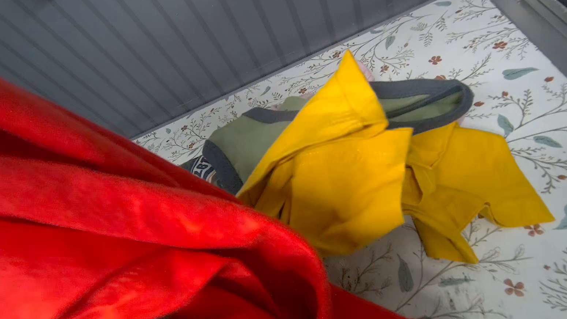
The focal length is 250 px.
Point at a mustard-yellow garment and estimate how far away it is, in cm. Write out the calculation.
Pixel: (464, 177)
Edges: (413, 217), (514, 161)
Apparent size = sqrt((514 - 413)^2 + (217 - 161)^2) = 115 px
True size: about 11.5 cm
Distance from the camera = focal length * true size / apparent size = 250 * 11.5 / 115 = 25.0 cm
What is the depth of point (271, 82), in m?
0.514
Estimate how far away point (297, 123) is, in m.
0.194
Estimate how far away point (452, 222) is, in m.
0.235
